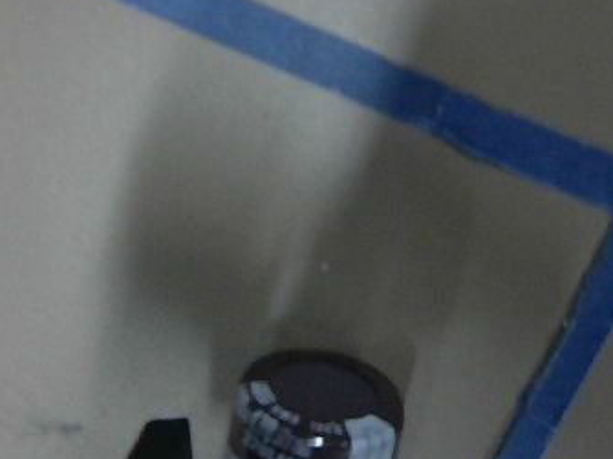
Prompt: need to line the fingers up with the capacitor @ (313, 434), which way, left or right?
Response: left

